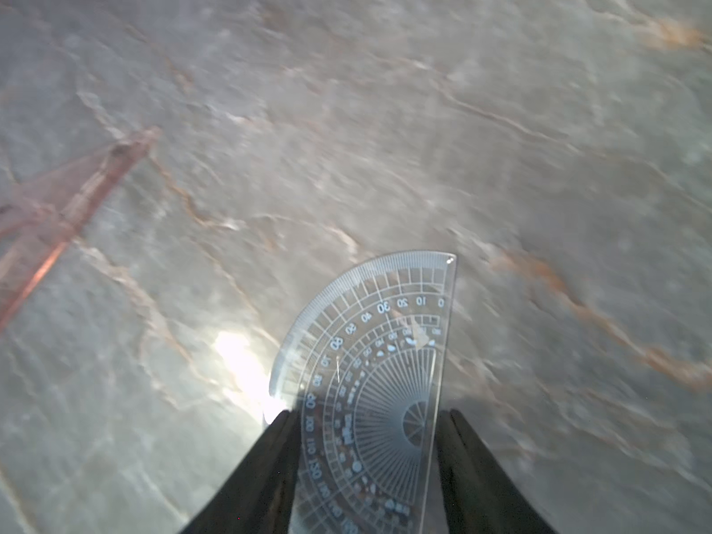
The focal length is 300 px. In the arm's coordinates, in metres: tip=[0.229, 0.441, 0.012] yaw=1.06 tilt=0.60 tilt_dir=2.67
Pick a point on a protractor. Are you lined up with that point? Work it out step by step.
Protractor: pixel (357, 370)
Where the gripper would land, going straight down: (367, 429)
Offset right in the picture: about -0.004 m
Offset up in the picture: about 0.017 m
Picture right, in the arm's axes = (cos(yaw), sin(yaw)) = (cos(1.06), sin(1.06)) = (0.489, 0.872)
Picture up, in the arm's axes = (-sin(yaw), cos(yaw)) = (-0.872, 0.489)
Move = offset right * picture right + offset up * picture up = -0.004 * (0.489, 0.872) + 0.017 * (-0.872, 0.489) = (-0.017, 0.005) m
Target = tip + move = (0.229, 0.441) + (-0.017, 0.005) = (0.212, 0.446) m
Distance to move = sqrt((-0.017)^2 + 0.005^2) = 0.018 m
Lined up (within 0.02 m)? 0.018 < 0.02, so yes
